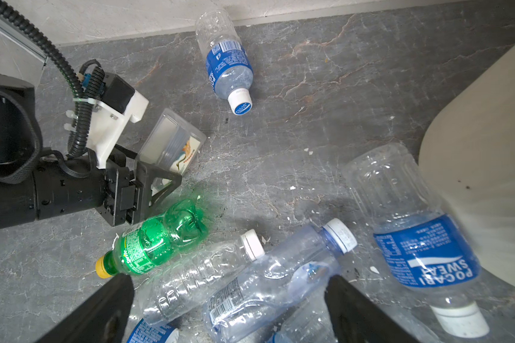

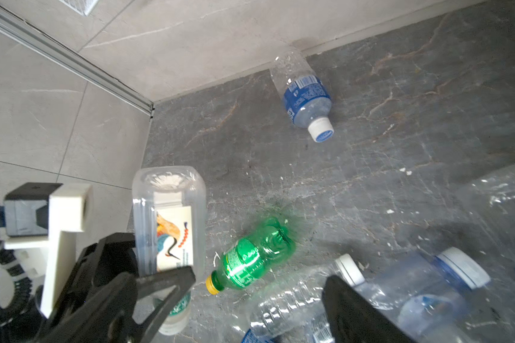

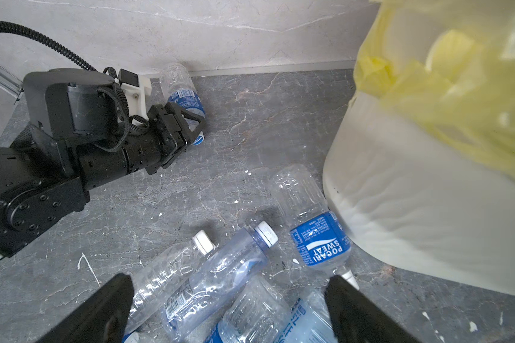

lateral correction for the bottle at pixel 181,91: Left.
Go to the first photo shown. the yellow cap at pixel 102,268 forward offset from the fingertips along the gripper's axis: 12.9 cm.
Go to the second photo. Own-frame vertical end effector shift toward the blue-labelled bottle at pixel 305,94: Up.
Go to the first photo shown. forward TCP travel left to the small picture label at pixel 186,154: 19.6 cm.
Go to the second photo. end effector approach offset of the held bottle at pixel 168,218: 6.7 cm.
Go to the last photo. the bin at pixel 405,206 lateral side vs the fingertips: Right.
